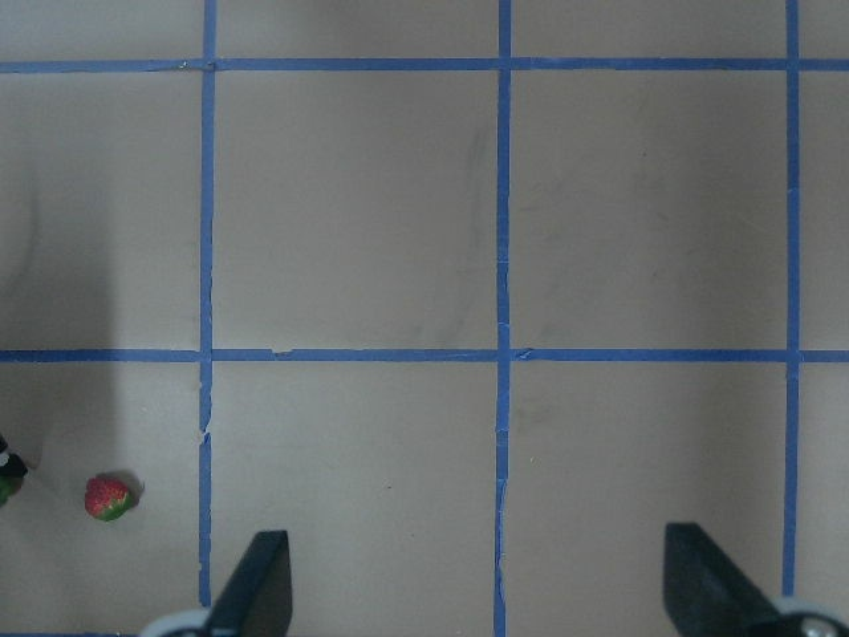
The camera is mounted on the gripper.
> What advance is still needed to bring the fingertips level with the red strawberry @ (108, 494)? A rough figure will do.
About 0.31 meters.
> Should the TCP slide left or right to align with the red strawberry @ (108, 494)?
I'm going with left.
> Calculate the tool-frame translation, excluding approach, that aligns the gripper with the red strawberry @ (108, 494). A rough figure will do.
It's 0.27 meters to the left and 0.11 meters down in the gripper's frame.
